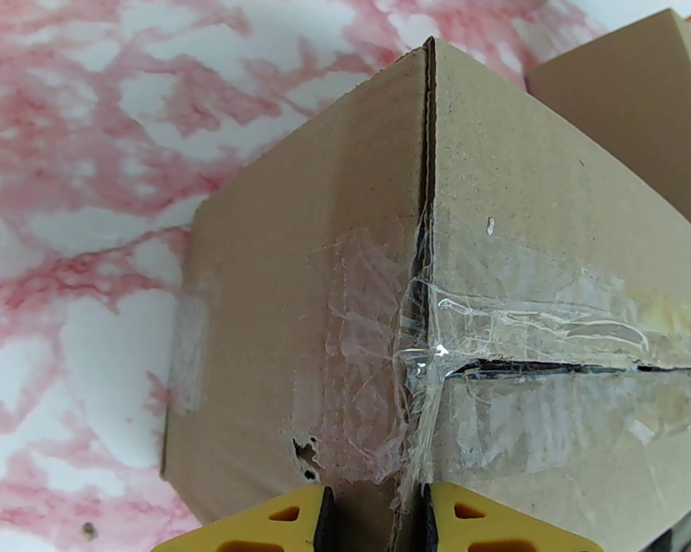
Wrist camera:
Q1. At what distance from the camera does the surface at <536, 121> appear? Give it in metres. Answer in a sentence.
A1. The depth of the surface at <536, 121> is 0.114m.

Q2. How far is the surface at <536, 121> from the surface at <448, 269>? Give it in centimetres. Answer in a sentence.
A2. The distance of the surface at <536, 121> from the surface at <448, 269> is about 5.4cm.

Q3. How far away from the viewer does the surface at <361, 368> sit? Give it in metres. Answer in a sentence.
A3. In camera coordinates, the surface at <361, 368> has a depth of 0.094m.

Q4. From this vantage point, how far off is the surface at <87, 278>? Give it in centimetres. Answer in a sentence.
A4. Measured from the camera, the surface at <87, 278> is 19.7cm away.

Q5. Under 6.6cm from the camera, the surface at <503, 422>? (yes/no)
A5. no

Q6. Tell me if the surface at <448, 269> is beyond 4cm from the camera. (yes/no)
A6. yes

